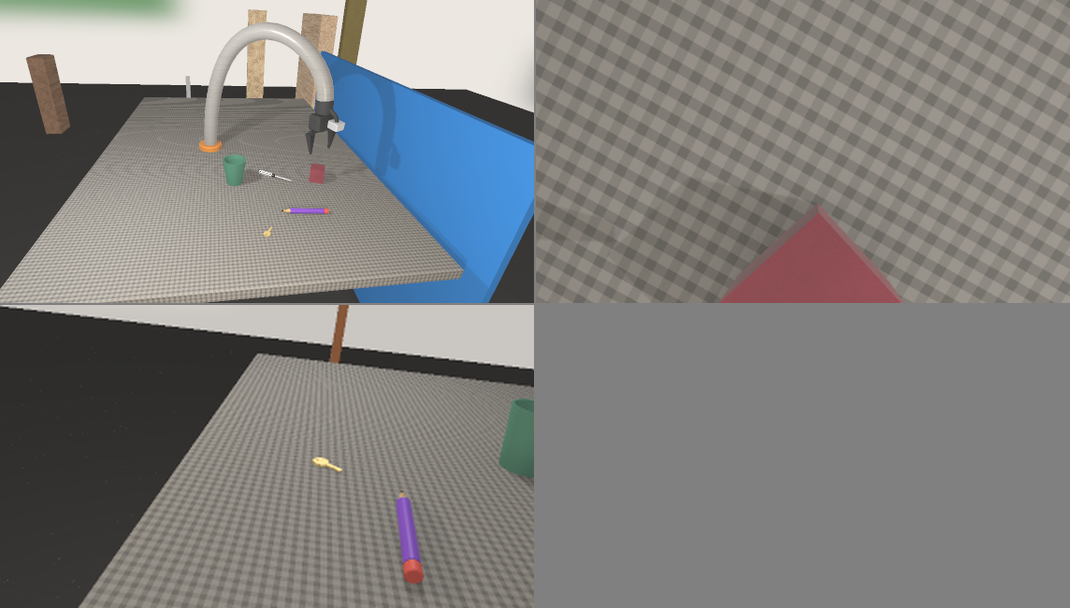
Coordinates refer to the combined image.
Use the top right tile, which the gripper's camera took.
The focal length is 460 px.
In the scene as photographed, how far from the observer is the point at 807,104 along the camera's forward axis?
7.86 inches

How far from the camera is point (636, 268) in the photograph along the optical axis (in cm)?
19.8

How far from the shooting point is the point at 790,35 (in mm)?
201

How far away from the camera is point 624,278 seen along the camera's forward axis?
0.198 m

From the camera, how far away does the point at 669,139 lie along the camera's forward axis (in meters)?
0.200

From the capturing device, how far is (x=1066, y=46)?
0.198 meters

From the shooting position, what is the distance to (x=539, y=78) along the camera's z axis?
20.3 cm

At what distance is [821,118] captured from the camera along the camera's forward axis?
0.653ft

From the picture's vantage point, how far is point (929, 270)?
19.5 cm
